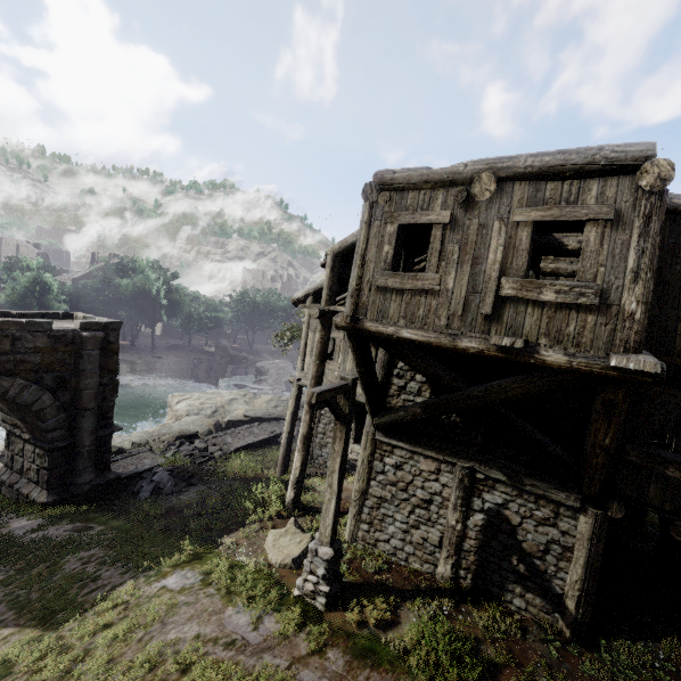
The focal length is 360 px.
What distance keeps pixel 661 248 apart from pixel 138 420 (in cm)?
3336

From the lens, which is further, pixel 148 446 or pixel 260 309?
pixel 260 309

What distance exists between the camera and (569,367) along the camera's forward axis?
5.33 m

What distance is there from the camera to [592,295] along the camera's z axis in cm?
521

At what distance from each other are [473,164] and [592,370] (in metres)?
3.86

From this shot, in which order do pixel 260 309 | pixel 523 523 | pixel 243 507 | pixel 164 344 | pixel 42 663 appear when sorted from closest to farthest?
pixel 42 663 < pixel 523 523 < pixel 243 507 < pixel 164 344 < pixel 260 309

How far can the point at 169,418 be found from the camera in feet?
87.6

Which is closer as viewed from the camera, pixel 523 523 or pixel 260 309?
pixel 523 523

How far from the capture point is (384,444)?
30.8 feet

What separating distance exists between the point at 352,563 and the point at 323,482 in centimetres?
548

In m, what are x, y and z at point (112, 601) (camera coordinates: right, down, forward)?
(-4.36, 4.99, 7.01)

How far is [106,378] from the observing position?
488 inches

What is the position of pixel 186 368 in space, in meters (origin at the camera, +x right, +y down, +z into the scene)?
(-20.82, 3.76, 49.46)

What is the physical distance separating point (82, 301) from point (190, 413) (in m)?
31.3

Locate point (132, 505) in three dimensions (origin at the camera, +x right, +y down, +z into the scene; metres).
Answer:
(-6.86, 5.44, 12.12)

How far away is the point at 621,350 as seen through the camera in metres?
5.04

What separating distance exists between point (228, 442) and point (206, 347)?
45.0 meters

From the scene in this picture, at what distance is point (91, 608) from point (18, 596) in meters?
1.62

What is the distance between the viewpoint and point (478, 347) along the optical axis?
6036 mm

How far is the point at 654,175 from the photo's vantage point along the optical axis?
193 inches

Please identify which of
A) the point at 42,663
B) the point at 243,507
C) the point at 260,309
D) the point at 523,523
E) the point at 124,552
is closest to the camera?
the point at 42,663

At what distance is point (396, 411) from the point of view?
8.58 metres
